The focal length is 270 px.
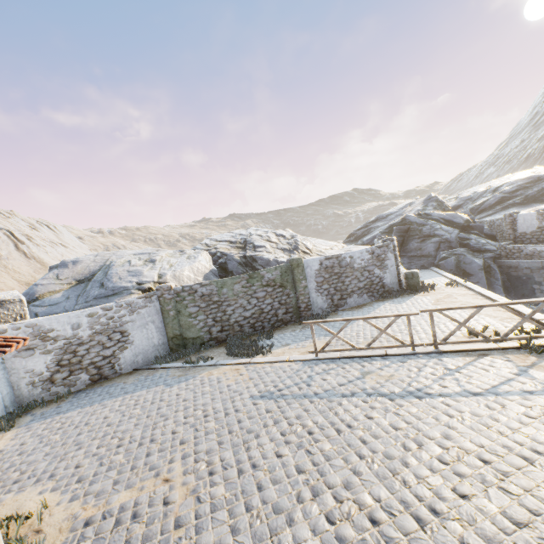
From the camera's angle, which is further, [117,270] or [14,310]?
[117,270]

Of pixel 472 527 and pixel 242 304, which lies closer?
pixel 472 527

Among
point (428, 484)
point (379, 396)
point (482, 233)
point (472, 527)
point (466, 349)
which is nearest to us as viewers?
point (472, 527)

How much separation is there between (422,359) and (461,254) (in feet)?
53.6

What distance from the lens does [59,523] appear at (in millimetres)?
4516

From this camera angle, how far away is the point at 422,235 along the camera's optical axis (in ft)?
74.8

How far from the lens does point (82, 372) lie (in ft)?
34.4

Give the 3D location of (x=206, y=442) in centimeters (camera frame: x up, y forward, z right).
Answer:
(-366, 584, -141)

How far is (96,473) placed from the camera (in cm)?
553

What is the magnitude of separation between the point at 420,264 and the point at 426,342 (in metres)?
16.6

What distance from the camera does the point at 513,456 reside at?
4.10 m

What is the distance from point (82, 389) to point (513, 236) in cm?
2684

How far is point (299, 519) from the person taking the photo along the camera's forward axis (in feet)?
12.4

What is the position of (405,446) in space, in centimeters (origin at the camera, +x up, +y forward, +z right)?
(-301, 469, 229)

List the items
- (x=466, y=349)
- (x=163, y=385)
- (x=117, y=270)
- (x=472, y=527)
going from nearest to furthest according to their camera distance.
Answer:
1. (x=472, y=527)
2. (x=466, y=349)
3. (x=163, y=385)
4. (x=117, y=270)

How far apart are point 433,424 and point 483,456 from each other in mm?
894

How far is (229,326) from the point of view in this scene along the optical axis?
12.8m

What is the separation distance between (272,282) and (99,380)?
324 inches

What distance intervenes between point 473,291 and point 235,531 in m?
14.0

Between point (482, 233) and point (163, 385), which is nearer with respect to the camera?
point (163, 385)

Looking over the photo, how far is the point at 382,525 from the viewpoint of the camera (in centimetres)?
350

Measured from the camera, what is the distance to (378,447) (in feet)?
15.7

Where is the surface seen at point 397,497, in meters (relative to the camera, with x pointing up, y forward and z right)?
(-3.18, 3.83, 1.76)
